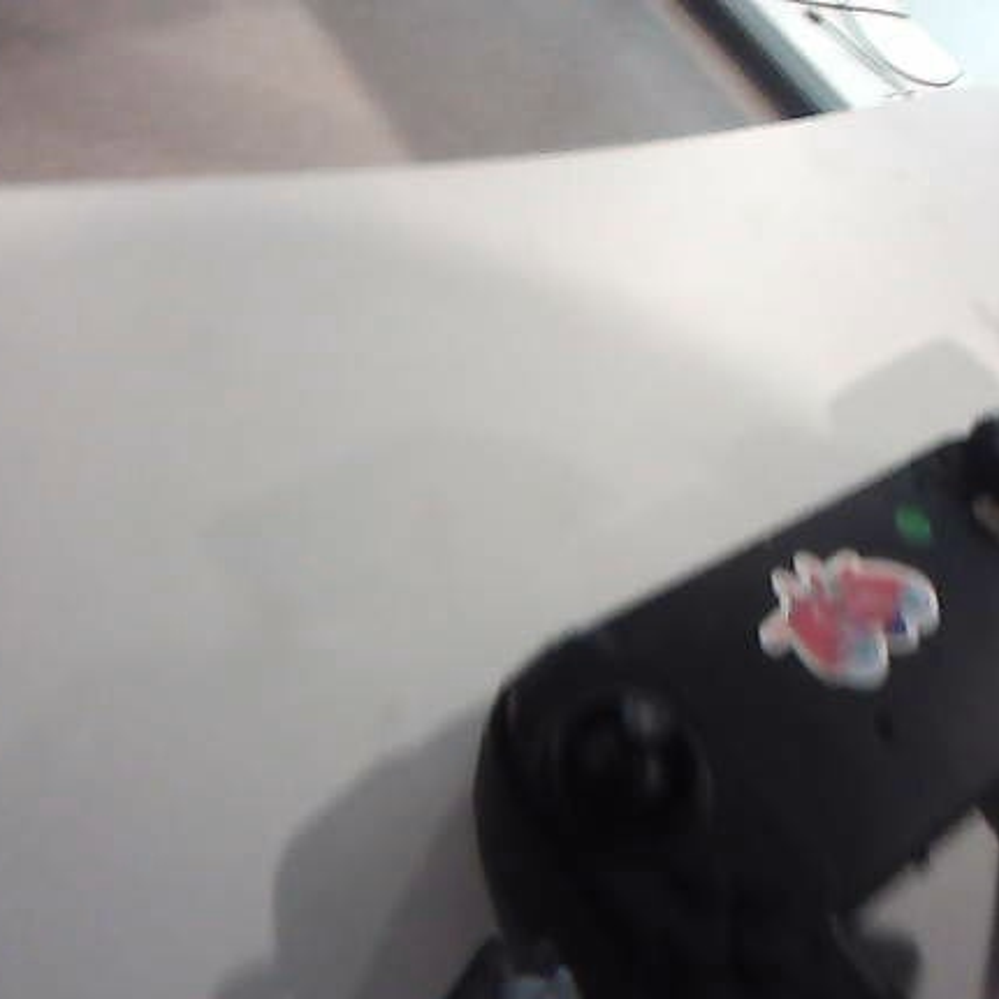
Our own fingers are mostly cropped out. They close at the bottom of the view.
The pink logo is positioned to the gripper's right.
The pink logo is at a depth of 254 mm.
